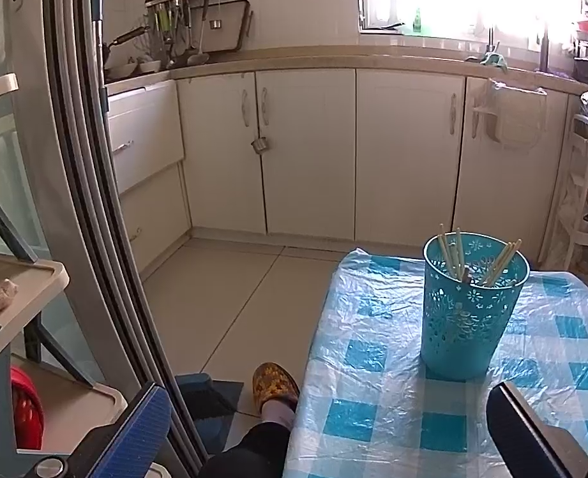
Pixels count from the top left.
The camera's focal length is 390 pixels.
the spot at <211, 290> observed depth (cm):
143.1
farther from lens, the spot at <585, 157> or the spot at <191, 431>:
spot at <585, 157>
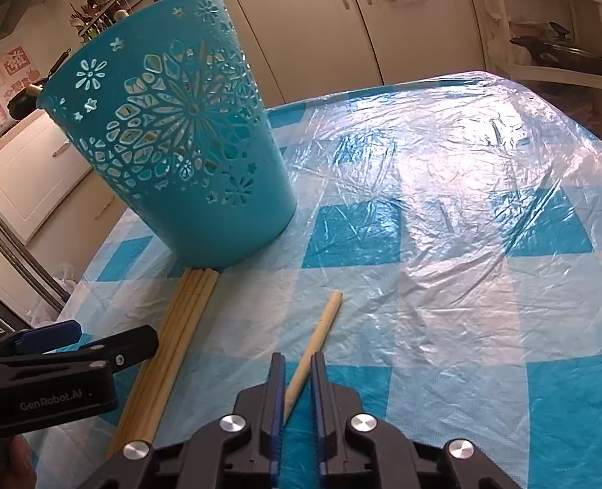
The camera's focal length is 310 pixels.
the spot at <283, 332> observed depth (cm):
14.6
farther from lens, the spot at <256, 485> or the spot at <39, 249>:
spot at <39, 249>
